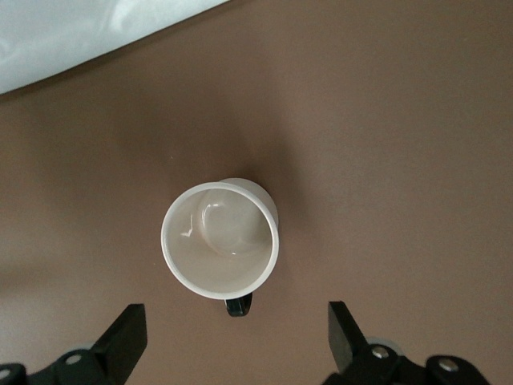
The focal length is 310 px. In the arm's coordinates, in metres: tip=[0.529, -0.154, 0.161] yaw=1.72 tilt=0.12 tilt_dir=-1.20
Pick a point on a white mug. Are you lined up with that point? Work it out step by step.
White mug: pixel (220, 249)
Where the gripper would land: (264, 228)
Offset right in the picture ≈ -0.047 m
Offset up in the picture ≈ -0.022 m
Picture right, in the arm's axes = (cos(yaw), sin(yaw)) = (cos(1.72), sin(1.72)) = (-0.149, 0.989)
Picture up, in the arm's axes = (-sin(yaw), cos(yaw)) = (-0.989, -0.149)
Move = offset right × picture right + offset up × picture up = -0.047 × (-0.149, 0.989) + (-0.022) × (-0.989, -0.149) = (0.029, -0.043) m
Target = tip + move = (0.529, -0.154) + (0.029, -0.043) = (0.558, -0.197) m
Length of the move = √(0.029² + (-0.043)²) = 0.052 m
Lined up (within 0.02 m)? 0.052 ≥ 0.02, so no
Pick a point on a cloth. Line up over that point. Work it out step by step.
Cloth: pixel (81, 33)
Where the gripper would land: (264, 228)
Offset right in the picture ≈ -0.186 m
Offset up in the picture ≈ 0.203 m
Picture right, in the arm's axes = (cos(yaw), sin(yaw)) = (cos(1.72), sin(1.72)) = (-0.149, 0.989)
Picture up, in the arm's axes = (-sin(yaw), cos(yaw)) = (-0.989, -0.149)
Move = offset right × picture right + offset up × picture up = -0.186 × (-0.149, 0.989) + 0.203 × (-0.989, -0.149) = (-0.173, -0.214) m
Target = tip + move = (0.529, -0.154) + (-0.173, -0.214) = (0.356, -0.368) m
Length of the move = √((-0.173)² + (-0.214)²) = 0.275 m
Already lined up (within 0.02 m)? 0.275 ≥ 0.02, so no
